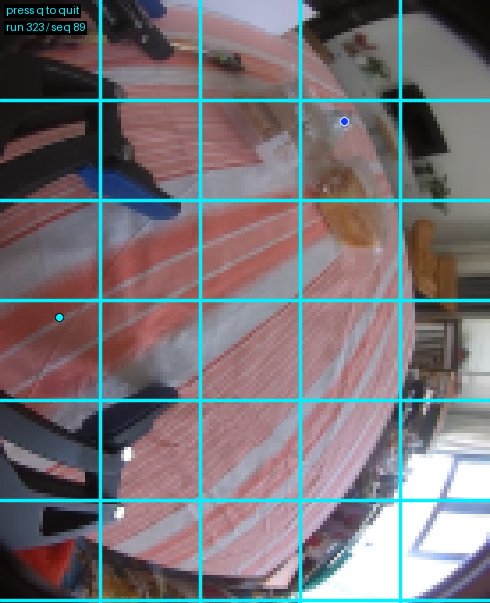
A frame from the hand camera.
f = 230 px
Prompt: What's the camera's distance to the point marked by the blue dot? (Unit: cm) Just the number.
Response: 18.7

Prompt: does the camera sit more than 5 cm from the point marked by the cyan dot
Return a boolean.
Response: true

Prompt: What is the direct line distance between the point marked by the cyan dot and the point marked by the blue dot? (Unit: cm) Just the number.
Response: 31.0

